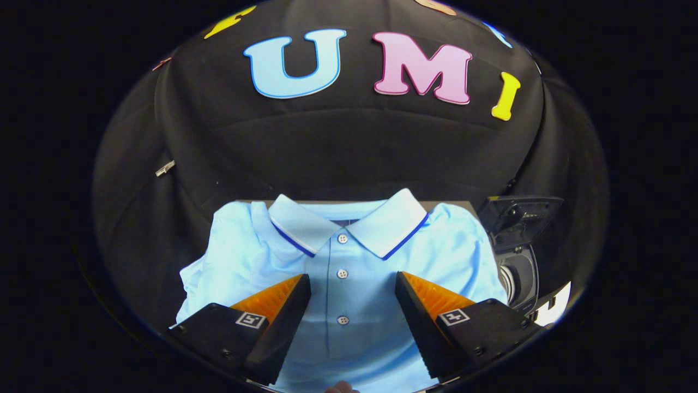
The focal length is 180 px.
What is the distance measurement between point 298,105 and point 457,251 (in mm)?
595

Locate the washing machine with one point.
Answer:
(517, 273)

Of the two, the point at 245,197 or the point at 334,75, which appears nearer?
the point at 334,75

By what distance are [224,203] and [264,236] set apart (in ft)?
2.76

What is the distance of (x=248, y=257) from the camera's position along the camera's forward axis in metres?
0.15

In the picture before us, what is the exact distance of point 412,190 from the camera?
0.80 metres

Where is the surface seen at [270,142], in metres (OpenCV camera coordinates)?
(-0.297, -0.254, 0.564)

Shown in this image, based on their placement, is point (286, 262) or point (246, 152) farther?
point (246, 152)

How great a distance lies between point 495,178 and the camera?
72.9 centimetres

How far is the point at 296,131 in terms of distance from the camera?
54.7 cm

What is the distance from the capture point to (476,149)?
2.007 feet

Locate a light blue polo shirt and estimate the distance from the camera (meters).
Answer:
[349, 256], 0.152 meters

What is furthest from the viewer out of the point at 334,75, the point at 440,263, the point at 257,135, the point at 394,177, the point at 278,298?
the point at 394,177

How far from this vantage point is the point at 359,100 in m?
0.48

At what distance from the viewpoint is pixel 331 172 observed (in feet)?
2.30

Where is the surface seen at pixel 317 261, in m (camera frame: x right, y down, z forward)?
(-0.031, 0.058, 0.148)

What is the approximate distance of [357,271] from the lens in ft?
0.47

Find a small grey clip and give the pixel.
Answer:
(164, 168)

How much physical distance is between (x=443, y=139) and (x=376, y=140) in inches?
10.57

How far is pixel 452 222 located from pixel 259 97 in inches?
25.09

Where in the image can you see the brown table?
(465,206)
